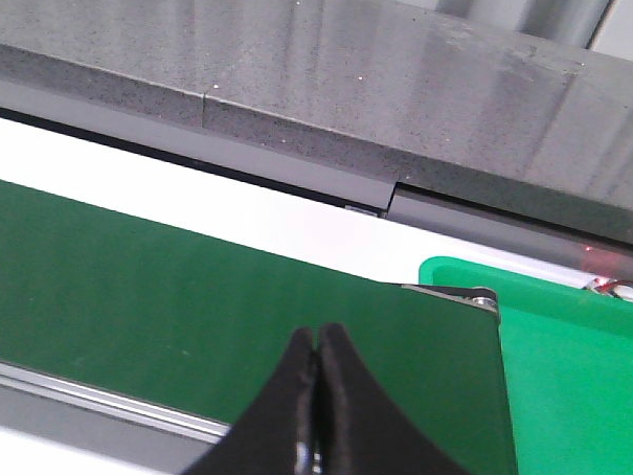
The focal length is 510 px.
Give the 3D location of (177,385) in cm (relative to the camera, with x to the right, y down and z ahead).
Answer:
(-8.1, 8.6, 30.2)

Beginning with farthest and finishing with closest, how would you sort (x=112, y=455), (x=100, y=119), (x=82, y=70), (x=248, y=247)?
(x=100, y=119) → (x=82, y=70) → (x=248, y=247) → (x=112, y=455)

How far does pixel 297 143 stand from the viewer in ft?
1.801

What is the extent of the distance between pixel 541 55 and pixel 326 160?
0.573m

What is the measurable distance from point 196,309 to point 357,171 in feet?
0.895

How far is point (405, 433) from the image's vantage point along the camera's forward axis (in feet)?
0.231

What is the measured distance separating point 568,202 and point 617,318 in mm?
122

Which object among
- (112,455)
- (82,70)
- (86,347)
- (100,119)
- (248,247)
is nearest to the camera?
(86,347)

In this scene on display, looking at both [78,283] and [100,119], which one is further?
[100,119]

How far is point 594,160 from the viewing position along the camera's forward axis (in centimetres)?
60.2

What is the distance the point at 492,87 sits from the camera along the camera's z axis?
73.1cm

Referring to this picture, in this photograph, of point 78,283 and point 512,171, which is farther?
point 512,171

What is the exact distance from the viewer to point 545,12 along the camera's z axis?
1.001 meters

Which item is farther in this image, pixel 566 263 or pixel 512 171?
pixel 566 263

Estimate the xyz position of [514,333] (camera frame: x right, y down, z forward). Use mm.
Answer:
(185, 90, 488)

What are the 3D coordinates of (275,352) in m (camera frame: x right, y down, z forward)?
(-0.026, 0.074, 0.334)

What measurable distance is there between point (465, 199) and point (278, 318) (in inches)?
11.31

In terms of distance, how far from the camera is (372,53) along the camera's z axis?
74.4cm

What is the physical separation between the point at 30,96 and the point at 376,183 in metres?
0.397

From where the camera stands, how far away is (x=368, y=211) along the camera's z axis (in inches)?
23.69

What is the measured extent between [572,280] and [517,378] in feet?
0.595

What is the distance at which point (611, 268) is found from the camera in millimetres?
586

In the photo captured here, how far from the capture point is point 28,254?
0.356 meters
